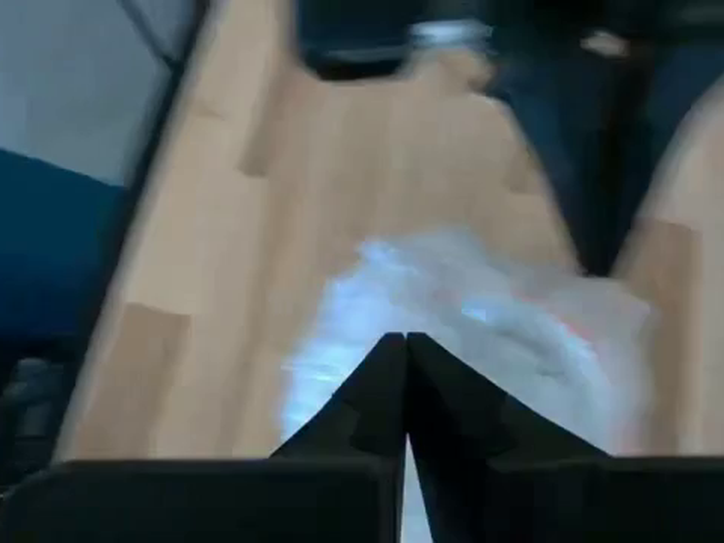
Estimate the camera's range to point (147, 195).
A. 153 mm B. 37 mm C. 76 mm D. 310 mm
D.
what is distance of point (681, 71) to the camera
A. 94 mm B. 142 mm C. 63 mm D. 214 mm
B.
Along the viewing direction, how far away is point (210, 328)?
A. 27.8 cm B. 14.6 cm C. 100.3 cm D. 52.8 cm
A.
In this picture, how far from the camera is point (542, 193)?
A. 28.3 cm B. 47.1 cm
A.
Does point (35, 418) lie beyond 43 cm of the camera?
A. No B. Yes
A.
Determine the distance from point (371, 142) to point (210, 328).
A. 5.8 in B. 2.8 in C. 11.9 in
A.
